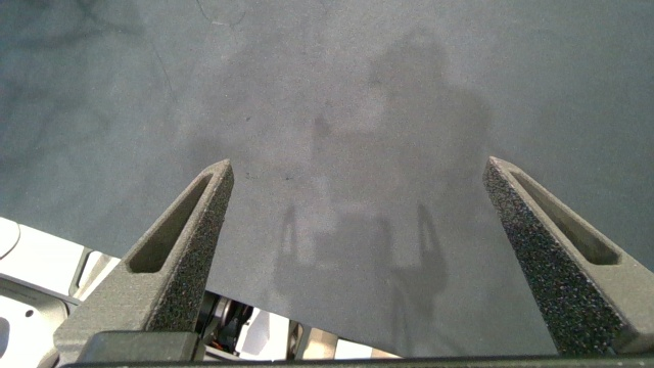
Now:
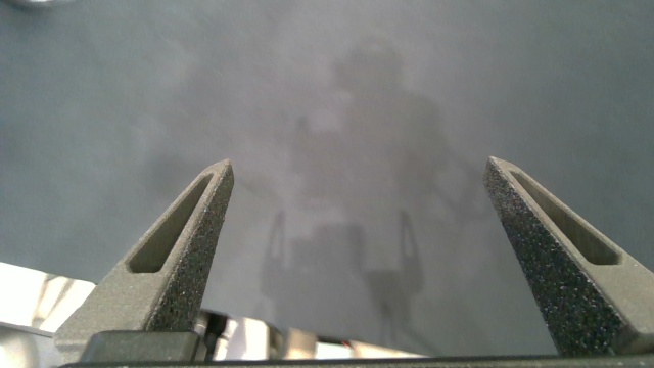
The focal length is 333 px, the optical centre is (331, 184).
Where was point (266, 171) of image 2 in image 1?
[304, 161]
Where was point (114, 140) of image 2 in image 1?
[154, 120]
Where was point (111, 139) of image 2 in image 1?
[152, 119]
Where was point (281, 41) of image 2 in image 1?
[329, 25]
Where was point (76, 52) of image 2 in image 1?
[123, 30]
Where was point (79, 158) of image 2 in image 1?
[119, 137]
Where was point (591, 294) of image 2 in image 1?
on the gripper
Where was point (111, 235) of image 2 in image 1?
[146, 216]
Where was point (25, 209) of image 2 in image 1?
[67, 183]
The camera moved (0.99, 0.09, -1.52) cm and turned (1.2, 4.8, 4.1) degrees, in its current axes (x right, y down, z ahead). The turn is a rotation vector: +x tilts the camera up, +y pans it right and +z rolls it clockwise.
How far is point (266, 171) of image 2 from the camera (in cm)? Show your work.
In image 1: (304, 161)
Lens distortion: small
With the camera's turn undone = (304, 161) rotated by (-1.2, -4.8, -4.1) degrees = (274, 171)
Parallax in x = 274 − 266 = 8 px, too small to triangulate
Depth ≈ 26.8 cm
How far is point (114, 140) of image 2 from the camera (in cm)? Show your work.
In image 1: (154, 120)
Lens distortion: small
With the camera's turn undone = (154, 120) rotated by (-1.2, -4.8, -4.1) degrees = (113, 139)
Parallax in x = 113 − 114 = -1 px, too small to triangulate
Depth ≈ 27.3 cm
